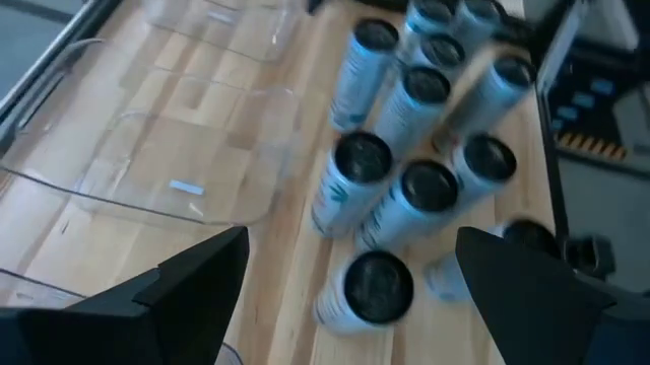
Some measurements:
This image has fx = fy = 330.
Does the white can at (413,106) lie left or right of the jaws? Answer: right
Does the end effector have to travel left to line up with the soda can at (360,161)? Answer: no
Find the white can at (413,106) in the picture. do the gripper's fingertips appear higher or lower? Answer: lower
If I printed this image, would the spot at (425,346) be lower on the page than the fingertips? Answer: yes
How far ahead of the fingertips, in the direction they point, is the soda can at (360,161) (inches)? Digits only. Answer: 6.9
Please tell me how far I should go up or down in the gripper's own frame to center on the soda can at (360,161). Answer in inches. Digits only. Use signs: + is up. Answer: -0.9
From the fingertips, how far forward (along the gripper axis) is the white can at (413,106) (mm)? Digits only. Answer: 240
